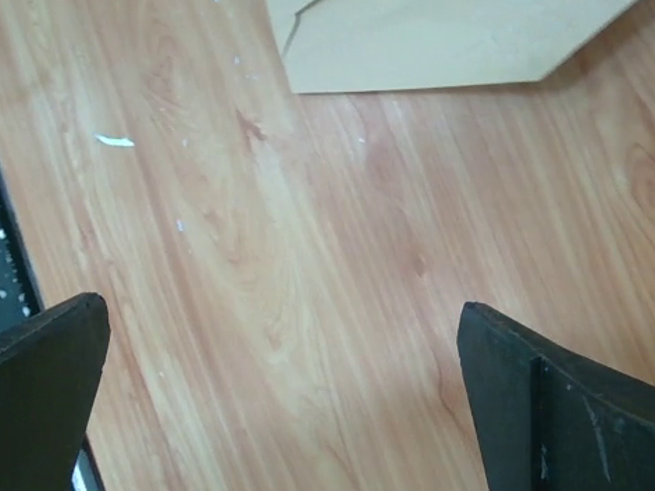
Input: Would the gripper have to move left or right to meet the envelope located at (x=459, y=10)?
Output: Right.
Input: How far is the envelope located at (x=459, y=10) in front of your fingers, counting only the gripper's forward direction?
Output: 14.7cm.
